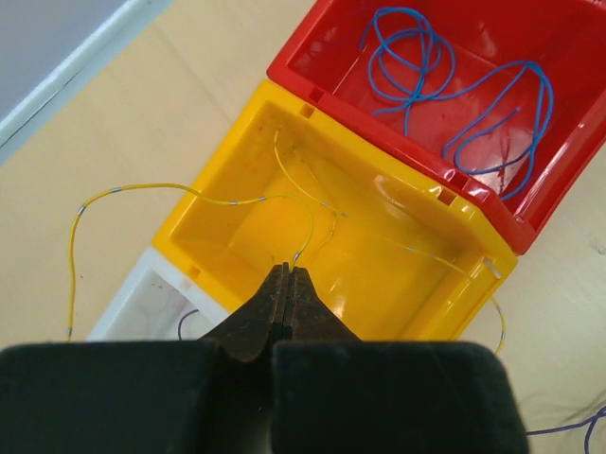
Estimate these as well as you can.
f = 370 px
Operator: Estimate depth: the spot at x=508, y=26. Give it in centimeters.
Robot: The depth is 22.0 centimetres.
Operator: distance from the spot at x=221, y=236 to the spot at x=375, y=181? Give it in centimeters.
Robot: Somewhere around 11.9 centimetres.
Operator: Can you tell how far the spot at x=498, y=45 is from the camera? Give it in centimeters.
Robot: About 23.7 centimetres from the camera.
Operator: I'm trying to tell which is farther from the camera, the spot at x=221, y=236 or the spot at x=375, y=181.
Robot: The spot at x=221, y=236 is further.
